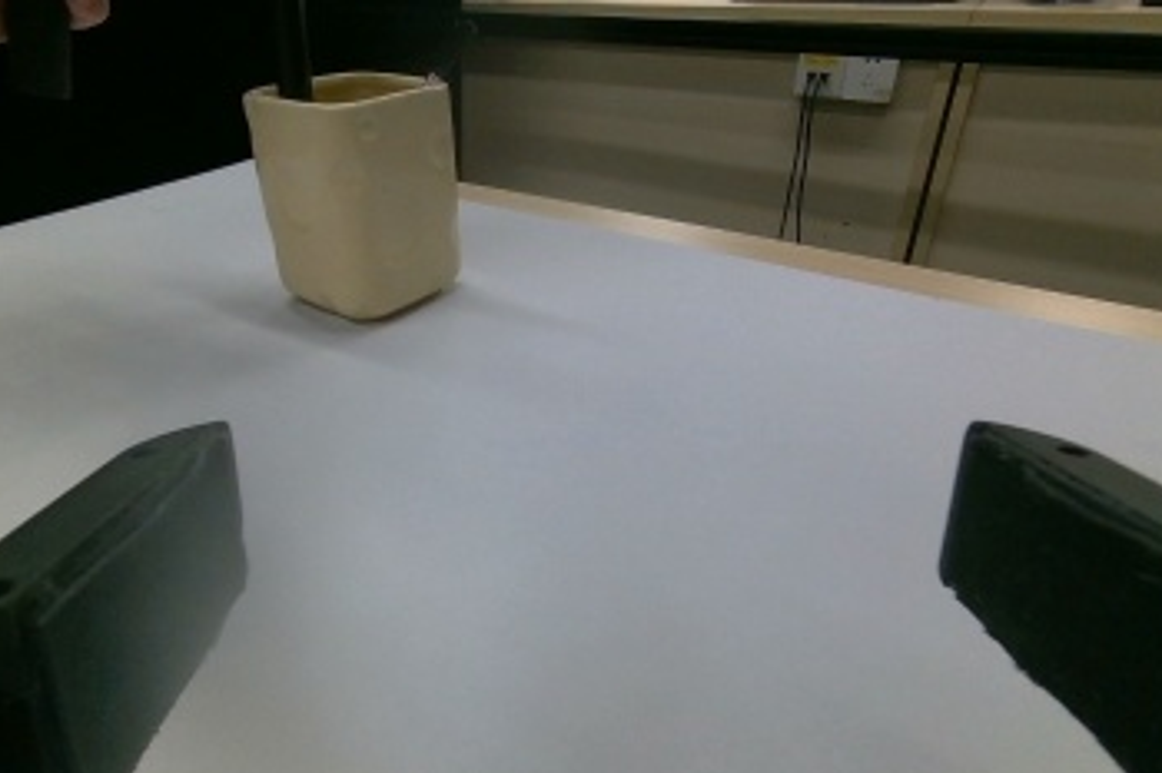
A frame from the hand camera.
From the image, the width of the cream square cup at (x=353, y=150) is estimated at 0.10 m.
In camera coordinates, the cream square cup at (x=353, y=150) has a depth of 0.32 m.
